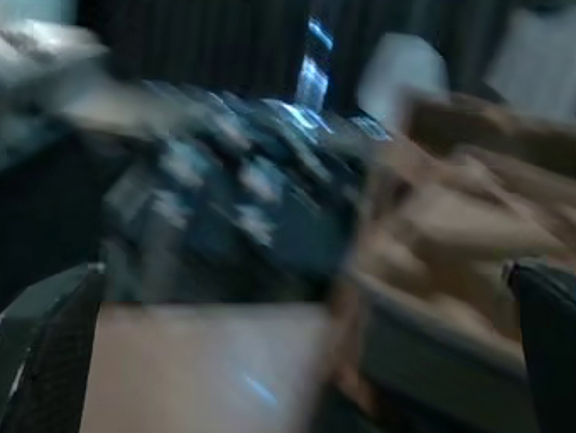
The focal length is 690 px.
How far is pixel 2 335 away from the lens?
3.30 inches

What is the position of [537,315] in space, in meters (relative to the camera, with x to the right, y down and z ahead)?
(0.037, 0.015, 0.106)

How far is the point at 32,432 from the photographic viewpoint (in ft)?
0.255

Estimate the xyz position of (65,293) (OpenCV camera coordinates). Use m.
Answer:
(-0.031, 0.011, 0.095)

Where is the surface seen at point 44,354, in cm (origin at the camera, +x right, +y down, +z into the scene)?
(-3.0, 1.7, 8.3)

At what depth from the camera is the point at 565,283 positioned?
0.101m

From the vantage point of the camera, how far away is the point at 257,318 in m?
0.920

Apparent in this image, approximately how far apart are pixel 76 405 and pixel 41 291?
17mm

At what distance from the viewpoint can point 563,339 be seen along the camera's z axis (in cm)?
9.7

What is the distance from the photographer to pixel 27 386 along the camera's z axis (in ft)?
0.255

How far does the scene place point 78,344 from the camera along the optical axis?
96mm

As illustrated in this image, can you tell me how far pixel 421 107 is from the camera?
63.9cm

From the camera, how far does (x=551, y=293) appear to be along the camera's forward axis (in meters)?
0.101
